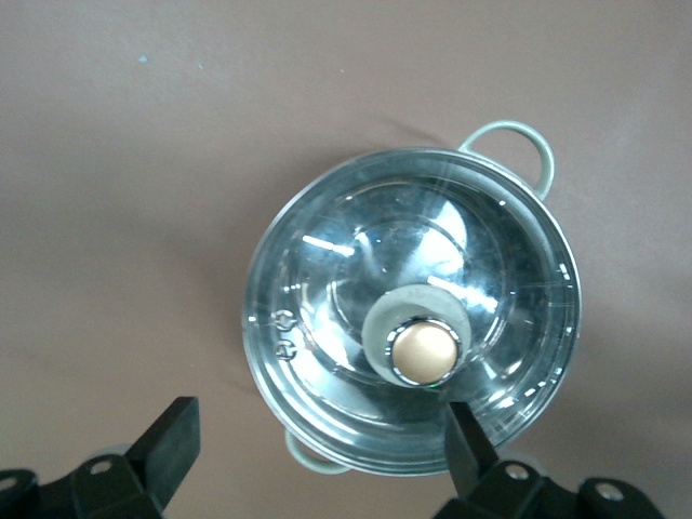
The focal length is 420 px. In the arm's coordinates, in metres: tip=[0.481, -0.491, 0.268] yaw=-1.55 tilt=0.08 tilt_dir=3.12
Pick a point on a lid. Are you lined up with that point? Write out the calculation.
Lid: at (438, 221)
Spot straight below the gripper: (339, 289)
Offset right in the image ≈ 0.091 m
Offset up in the image ≈ 0.061 m
Image right, in the arm's axes = (cos(yaw), sin(yaw)) = (cos(-1.55), sin(-1.55)) = (0.021, -1.000)
Image up, in the arm's axes = (-sin(yaw), cos(yaw)) = (1.000, 0.021)
Move = offset right × image right + offset up × image up = 0.091 × (0.021, -1.000) + 0.061 × (1.000, 0.021) = (0.063, -0.090) m
New position = tip + move = (0.481, -0.491) + (0.063, -0.090) = (0.544, -0.581) m
Distance to move = √(0.063² + (-0.090)²) = 0.110 m
Lined up (within 0.02 m)? 0.110 ≥ 0.02, so no
